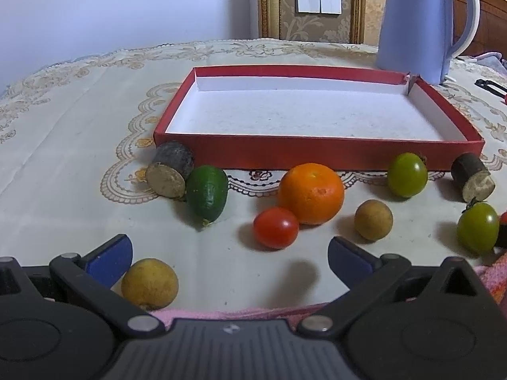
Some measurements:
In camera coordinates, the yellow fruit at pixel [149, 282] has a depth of 0.132 m.
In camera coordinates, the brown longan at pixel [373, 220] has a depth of 0.165 m.
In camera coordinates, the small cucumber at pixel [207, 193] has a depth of 0.187 m.
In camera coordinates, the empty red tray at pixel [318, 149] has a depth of 0.221 m.
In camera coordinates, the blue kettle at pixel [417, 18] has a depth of 0.386 m.
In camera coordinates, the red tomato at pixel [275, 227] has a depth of 0.166 m.
